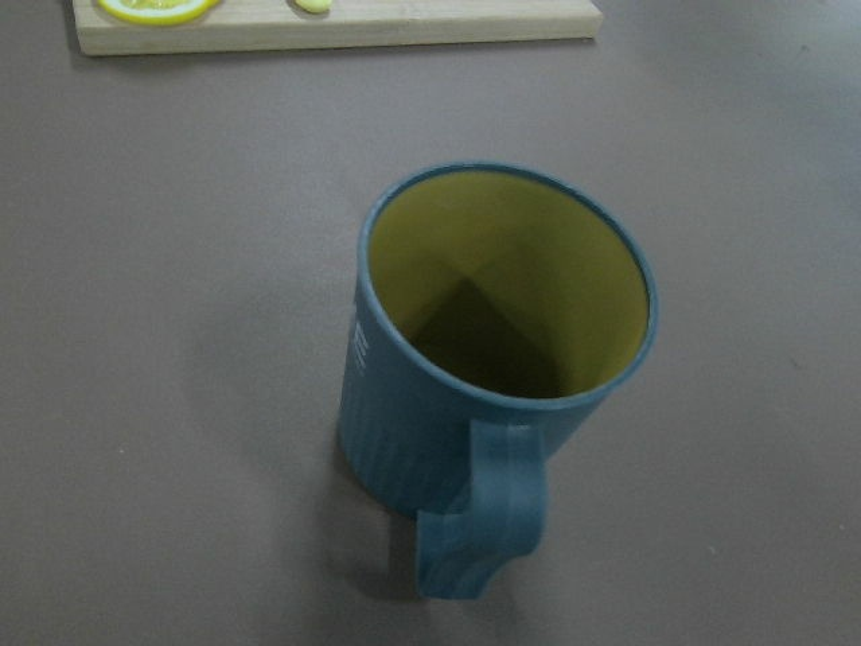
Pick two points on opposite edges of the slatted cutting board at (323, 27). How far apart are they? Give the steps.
Actual size ≈ 32.4 cm
Endpoints: (77, 27), (597, 27)
Size in pixels = 597 − 77 = 520 px
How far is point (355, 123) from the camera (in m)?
0.337
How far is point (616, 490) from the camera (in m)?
0.242
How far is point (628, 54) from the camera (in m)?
0.442
